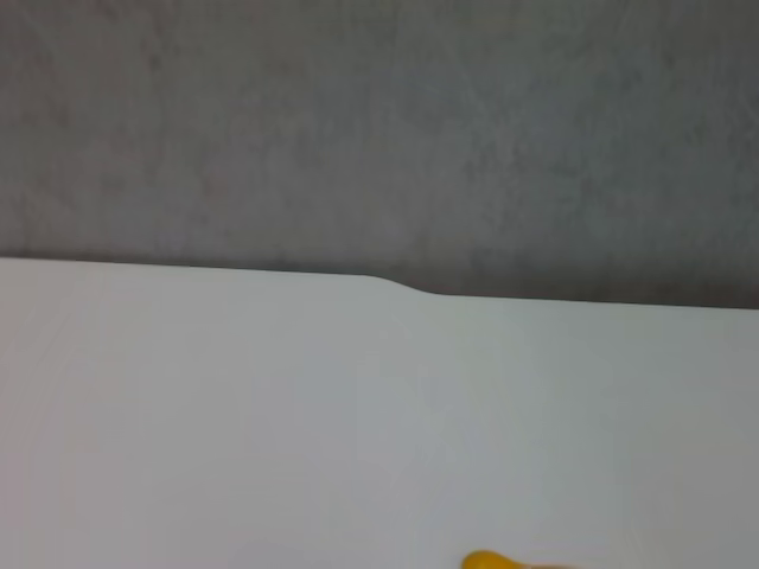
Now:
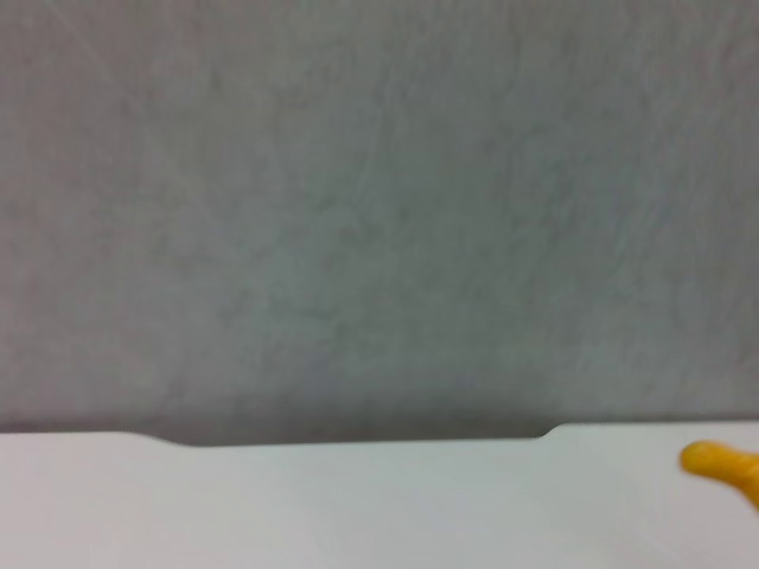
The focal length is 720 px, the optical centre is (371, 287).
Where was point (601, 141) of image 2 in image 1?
out of view
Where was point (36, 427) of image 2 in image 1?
[301, 266]
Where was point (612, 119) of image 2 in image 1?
out of view
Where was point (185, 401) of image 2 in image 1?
[427, 251]
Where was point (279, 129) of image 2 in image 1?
out of view
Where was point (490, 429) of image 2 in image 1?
out of view
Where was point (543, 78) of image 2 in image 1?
out of view
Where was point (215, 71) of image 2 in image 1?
out of view
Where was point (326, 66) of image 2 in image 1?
out of view
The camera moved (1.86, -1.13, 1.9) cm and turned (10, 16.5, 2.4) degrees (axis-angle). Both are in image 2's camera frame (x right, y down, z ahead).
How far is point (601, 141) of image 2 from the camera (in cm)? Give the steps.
Same point in image 1: out of view, so can't triangulate
Depth ≈ 51.2 cm
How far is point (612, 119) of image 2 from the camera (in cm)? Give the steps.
Same point in image 1: out of view, so can't triangulate
Depth ≈ 50.4 cm
